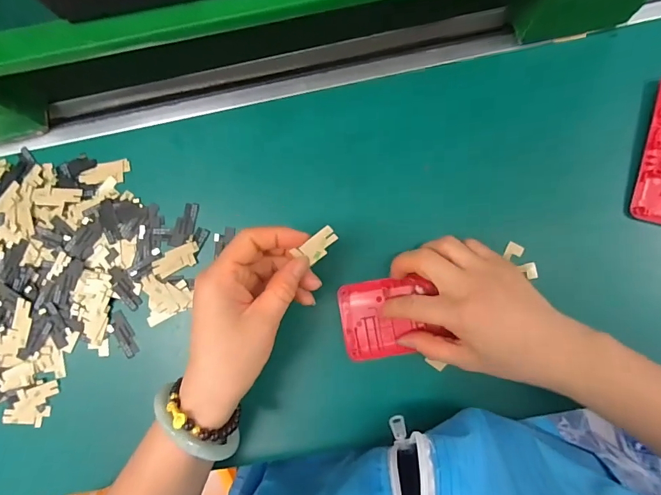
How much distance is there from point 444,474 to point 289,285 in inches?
5.32

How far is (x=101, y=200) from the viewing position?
0.354 m

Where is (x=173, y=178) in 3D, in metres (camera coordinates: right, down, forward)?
(-0.139, -0.061, 0.354)

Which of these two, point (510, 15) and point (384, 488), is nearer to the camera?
point (384, 488)

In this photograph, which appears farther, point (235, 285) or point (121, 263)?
point (121, 263)

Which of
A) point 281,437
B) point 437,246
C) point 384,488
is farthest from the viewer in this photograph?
point 281,437

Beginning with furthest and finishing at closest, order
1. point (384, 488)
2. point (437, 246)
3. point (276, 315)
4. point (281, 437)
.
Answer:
1. point (281, 437)
2. point (437, 246)
3. point (276, 315)
4. point (384, 488)

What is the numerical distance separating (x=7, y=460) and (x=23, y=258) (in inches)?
48.80

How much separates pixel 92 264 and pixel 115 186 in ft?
0.235

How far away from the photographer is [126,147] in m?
0.355

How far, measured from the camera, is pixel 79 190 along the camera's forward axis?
0.354m

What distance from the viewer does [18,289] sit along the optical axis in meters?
0.339

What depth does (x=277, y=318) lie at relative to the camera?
257mm

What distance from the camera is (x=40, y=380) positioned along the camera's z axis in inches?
13.41

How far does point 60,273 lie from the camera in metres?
0.342

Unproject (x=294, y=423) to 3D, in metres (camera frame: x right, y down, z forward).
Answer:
(-0.032, 0.151, 0.350)

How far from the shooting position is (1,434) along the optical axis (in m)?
1.151

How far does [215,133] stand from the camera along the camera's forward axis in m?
0.352

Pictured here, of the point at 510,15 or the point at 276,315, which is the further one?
the point at 510,15

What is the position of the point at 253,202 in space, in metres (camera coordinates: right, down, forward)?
(-0.070, -0.041, 0.368)

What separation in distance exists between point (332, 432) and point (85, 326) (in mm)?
231

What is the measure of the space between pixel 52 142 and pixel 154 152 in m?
0.097

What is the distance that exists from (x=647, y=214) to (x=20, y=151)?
54.0cm
